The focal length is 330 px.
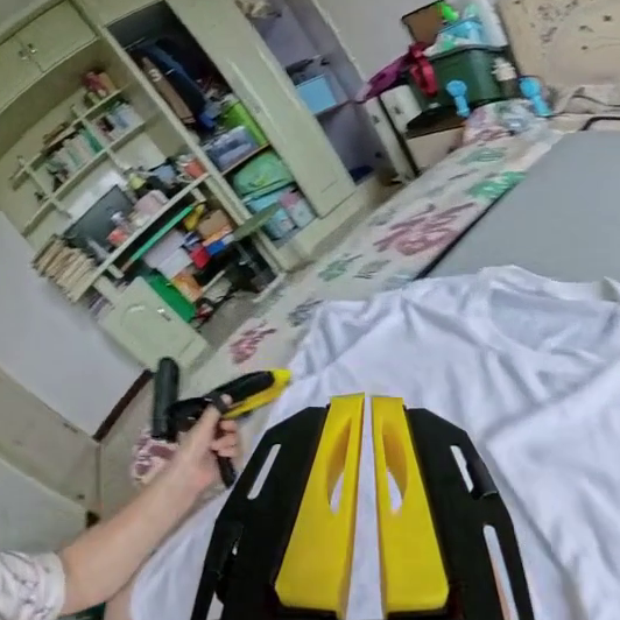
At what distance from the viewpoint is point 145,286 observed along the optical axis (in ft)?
7.859

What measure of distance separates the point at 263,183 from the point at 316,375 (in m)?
2.532

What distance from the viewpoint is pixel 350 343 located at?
52.5 cm

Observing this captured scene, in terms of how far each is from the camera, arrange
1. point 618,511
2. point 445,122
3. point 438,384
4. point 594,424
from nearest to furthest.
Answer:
point 618,511
point 594,424
point 438,384
point 445,122

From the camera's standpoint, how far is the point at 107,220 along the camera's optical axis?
251.1 centimetres

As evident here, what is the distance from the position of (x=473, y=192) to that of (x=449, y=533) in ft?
2.984

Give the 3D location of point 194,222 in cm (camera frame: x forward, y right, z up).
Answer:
(274.1, -97.9, 77.3)

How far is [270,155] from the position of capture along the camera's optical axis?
8.778ft

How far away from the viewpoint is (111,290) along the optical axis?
2319 millimetres

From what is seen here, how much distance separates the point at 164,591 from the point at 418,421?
19.79 inches

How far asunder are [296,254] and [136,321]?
139.5cm

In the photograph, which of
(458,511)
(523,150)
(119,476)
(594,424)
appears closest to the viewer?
(458,511)

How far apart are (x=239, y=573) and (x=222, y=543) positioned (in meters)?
0.010

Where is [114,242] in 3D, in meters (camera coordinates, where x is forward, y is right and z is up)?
(2.394, -1.522, 0.599)

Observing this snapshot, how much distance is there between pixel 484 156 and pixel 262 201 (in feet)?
6.655

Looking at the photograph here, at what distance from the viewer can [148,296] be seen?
2.411 m

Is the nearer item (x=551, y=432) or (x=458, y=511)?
(x=458, y=511)

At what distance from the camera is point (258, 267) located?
270.2 centimetres

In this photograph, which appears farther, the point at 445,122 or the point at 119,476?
the point at 119,476

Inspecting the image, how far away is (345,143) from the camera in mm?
3139

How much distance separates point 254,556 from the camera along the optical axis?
56 millimetres

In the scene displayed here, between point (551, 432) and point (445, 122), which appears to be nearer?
point (551, 432)

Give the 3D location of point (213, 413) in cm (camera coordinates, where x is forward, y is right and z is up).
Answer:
(39.7, -12.6, -12.5)
